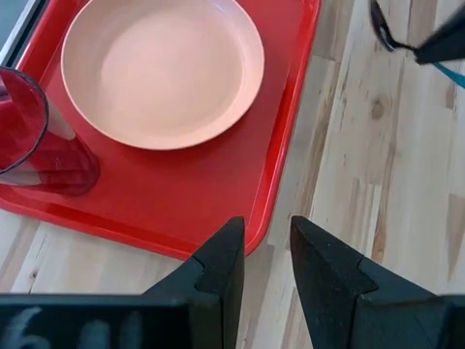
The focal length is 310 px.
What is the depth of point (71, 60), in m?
0.39
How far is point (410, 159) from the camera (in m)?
0.43
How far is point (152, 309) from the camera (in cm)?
3.5
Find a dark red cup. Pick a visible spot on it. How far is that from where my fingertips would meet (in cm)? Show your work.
Where the fingertips would meet: at (271, 232), depth ≈ 11.0 cm
Dark red cup: at (4, 140), depth ≈ 28.5 cm
Forward = object depth − fingertip depth = 28.5 − 11.0 = 17.5 cm
Right of the fingertips ≈ -22.9 cm
Down from the fingertips ≈ -5.3 cm
Distance = √(forward² + right² + down²) = √(17.5² + (-22.9)² + (-5.3)²) = 29.3 cm
